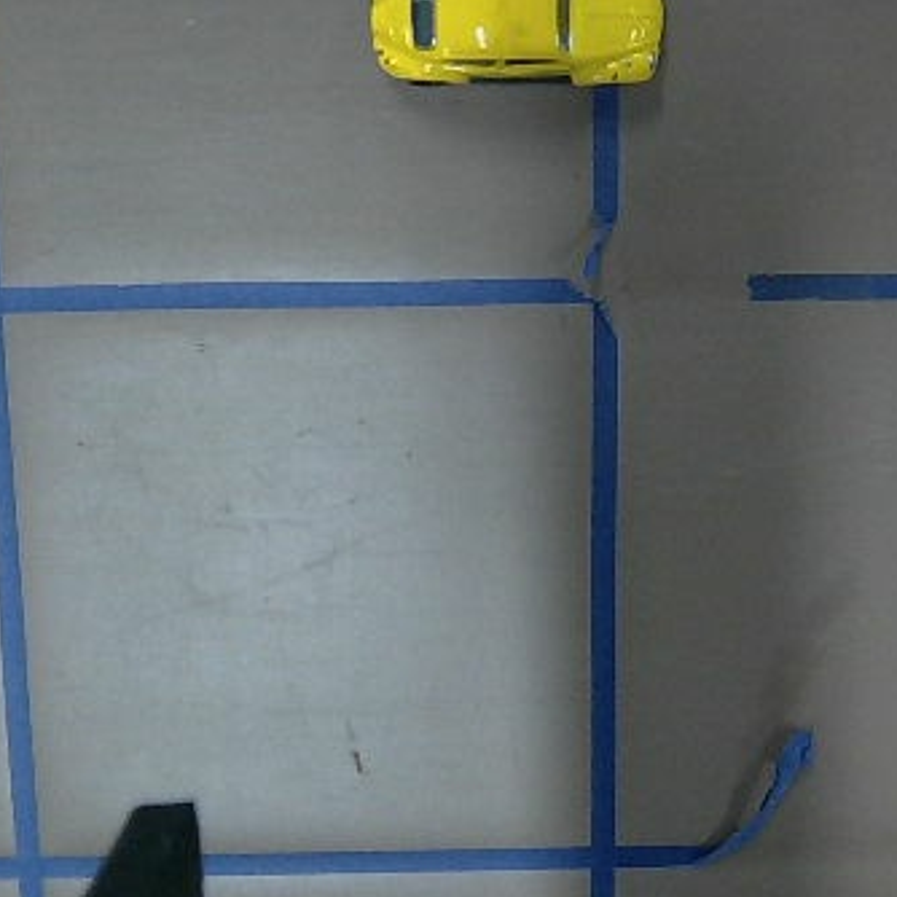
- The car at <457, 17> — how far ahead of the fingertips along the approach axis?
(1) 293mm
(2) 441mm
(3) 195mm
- 1
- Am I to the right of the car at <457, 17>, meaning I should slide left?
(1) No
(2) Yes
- 2
